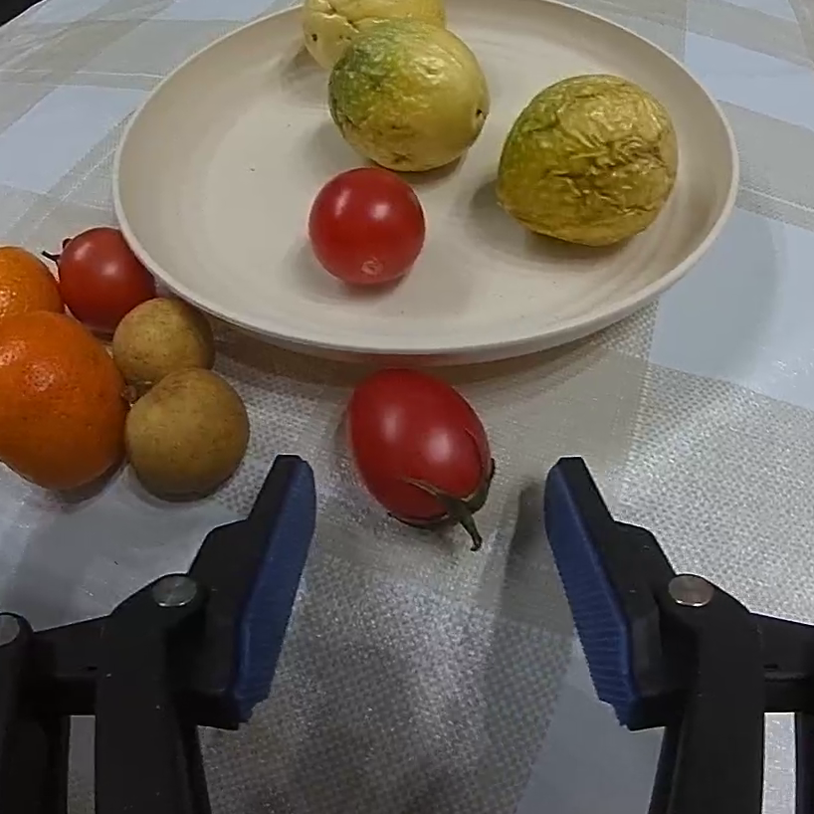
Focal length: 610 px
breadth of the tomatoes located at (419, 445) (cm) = 2.6
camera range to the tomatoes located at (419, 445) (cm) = 11.2
